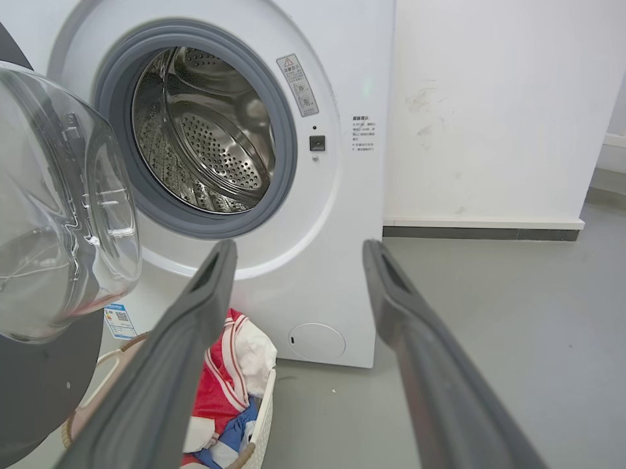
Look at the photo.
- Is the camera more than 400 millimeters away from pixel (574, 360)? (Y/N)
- Y
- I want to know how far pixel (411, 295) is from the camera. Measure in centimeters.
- 8.5 centimeters
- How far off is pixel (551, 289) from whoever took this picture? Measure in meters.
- 0.881 meters
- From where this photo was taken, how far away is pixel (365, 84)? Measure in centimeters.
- 40.0 centimeters
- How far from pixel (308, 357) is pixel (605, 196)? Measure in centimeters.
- 133.2 centimeters
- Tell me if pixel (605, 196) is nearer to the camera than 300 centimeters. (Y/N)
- Y
